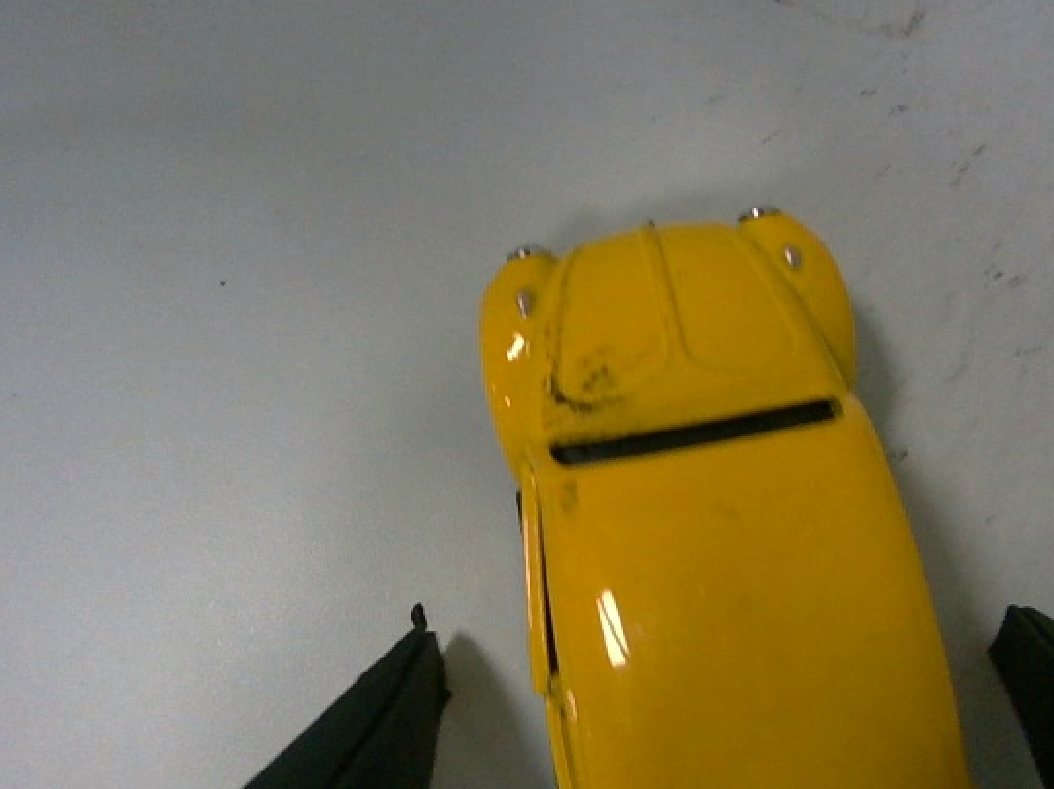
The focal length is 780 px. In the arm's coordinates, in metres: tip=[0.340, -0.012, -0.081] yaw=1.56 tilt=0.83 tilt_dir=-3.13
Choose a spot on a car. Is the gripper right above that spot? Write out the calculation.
Car: at (721, 614)
Spot straight below the gripper: (684, 641)
Gap right in the picture ≈ 0.002 m
Gap up in the picture ≈ 0.001 m
Picture right, in the arm's axes = (cos(yaw), sin(yaw)) = (cos(1.56), sin(1.56)) = (0.011, 1.000)
Picture up, in the arm's axes = (-sin(yaw), cos(yaw)) = (-1.000, 0.011)
Move = gap right × picture right + gap up × picture up = 0.002 × (0.011, 1.000) + 0.001 × (-1.000, 0.011) = (-0.001, 0.002) m
Target = tip + move = (0.340, -0.012) + (-0.001, 0.002) = (0.339, -0.010) m
Distance to move = √((-0.001)² + 0.002²) = 0.002 m
Lined up (within 0.02 m)? 0.002 < 0.02, so yes
